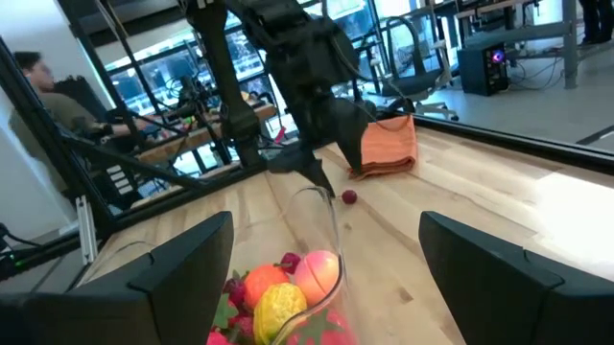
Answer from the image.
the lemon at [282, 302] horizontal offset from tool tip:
31mm to the left
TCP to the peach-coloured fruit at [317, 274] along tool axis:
147mm
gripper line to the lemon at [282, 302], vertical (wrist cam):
147mm down
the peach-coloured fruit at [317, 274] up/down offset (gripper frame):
140mm down
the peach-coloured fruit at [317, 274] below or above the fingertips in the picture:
below
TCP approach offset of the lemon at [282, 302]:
118mm
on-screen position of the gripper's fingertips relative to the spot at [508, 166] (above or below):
below
